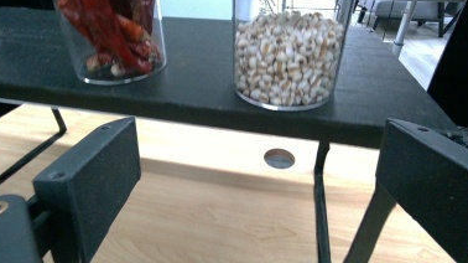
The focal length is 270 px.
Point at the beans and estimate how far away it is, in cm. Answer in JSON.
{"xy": [289, 58], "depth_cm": 13.2}
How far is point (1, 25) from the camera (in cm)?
28.3
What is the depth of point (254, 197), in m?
0.34
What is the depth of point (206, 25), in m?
0.29
